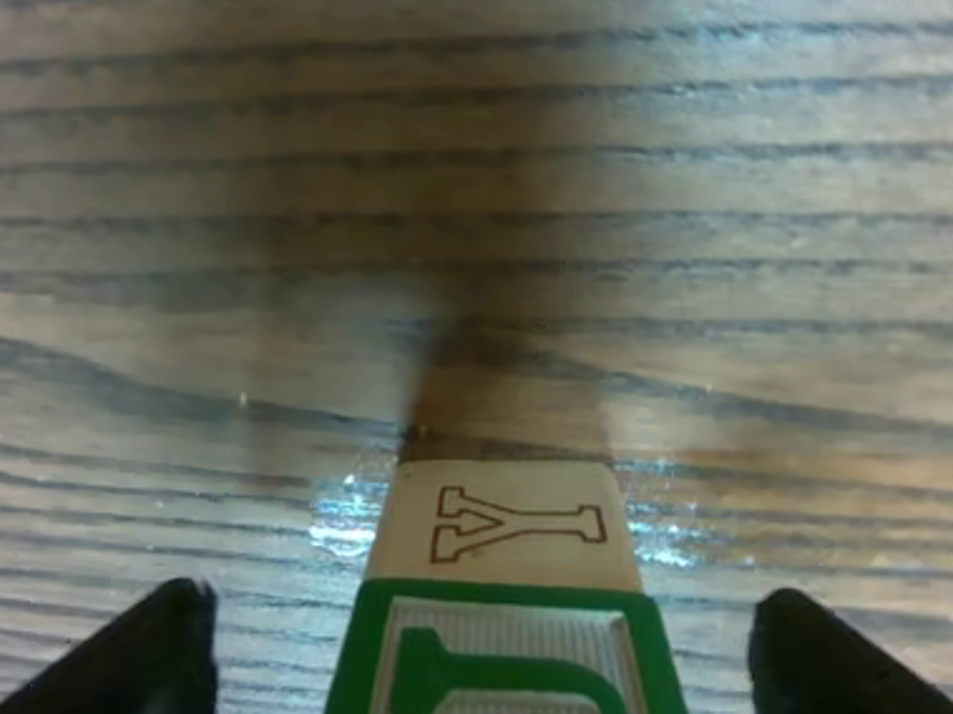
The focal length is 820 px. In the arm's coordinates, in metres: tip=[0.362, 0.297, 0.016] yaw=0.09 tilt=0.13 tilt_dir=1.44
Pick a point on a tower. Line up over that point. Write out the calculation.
Tower: at (509, 531)
Spot straight below the gripper: (501, 532)
Offset right in the picture ≈ 0.001 m
Offset up in the picture ≈ 0.011 m
Picture right, in the arm's axes = (cos(yaw), sin(yaw)) = (cos(0.09), sin(0.09)) = (0.996, 0.090)
Picture up, in the arm's axes = (-sin(yaw), cos(yaw)) = (-0.090, 0.996)
Move = offset right · picture right + offset up · picture up = 0.001 · (0.996, 0.090) + 0.011 · (-0.090, 0.996) = (0.000, 0.011) m
New position = tip + move = (0.362, 0.297) + (0.000, 0.011) = (0.362, 0.308) m
Distance to move = √(0.000² + 0.011²) = 0.011 m
Lined up to begin with (within 0.02 m)? 0.011 < 0.02, so yes
